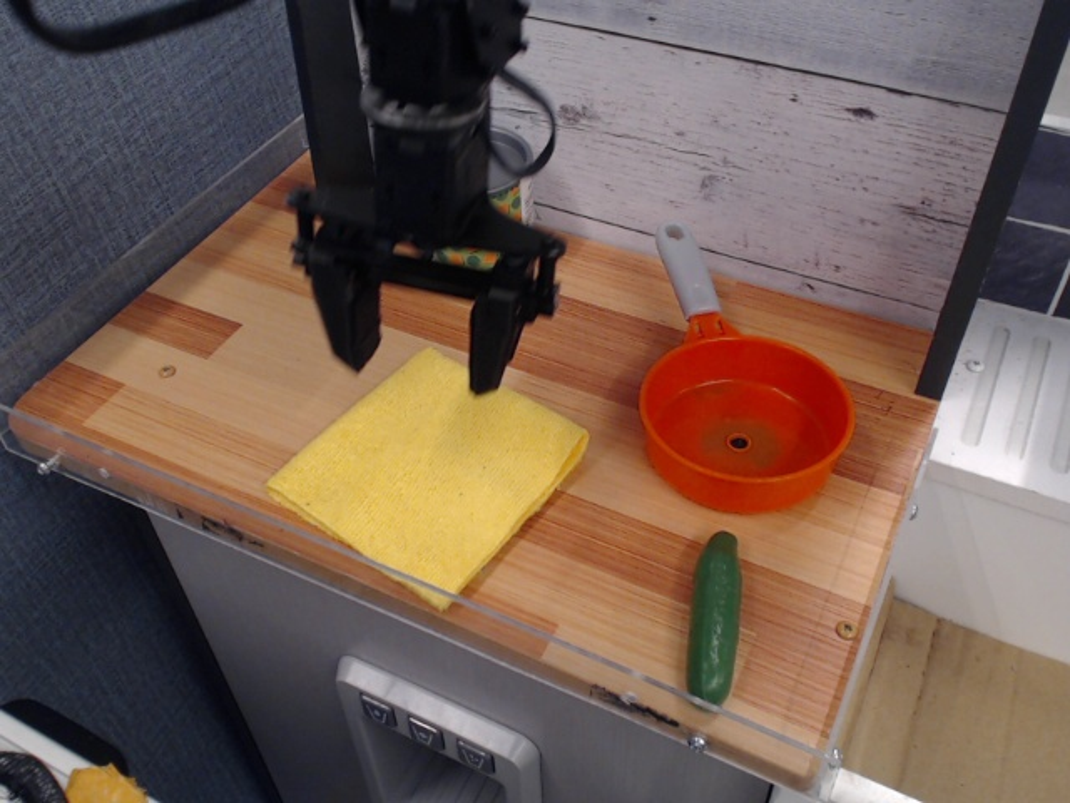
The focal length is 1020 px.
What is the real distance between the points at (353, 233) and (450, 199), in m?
0.053
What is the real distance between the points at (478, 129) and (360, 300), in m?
0.080
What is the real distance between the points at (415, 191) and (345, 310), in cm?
5.8
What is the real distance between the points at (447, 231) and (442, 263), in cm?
2.4
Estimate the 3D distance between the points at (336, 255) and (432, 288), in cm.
3.6
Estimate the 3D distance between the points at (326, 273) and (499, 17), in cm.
10.9
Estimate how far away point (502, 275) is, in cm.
35.9
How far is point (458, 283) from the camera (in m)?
0.366
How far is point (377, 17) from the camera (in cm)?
31.1
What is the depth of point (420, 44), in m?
0.310
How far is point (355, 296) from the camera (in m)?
0.381
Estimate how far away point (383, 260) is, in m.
0.370
